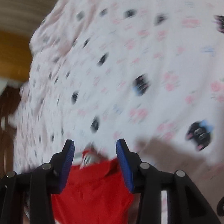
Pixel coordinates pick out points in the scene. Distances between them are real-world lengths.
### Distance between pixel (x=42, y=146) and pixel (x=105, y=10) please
66.0 cm or so.

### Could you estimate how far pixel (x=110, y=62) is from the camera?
Pixel (x=110, y=62) sits about 25.9 cm away.

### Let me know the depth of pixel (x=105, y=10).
It's about 29.0 cm away.

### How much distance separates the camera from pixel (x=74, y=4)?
It's about 35.0 cm away.

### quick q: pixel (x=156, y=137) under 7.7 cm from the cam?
no

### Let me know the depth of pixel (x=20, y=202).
About 4.7 cm.

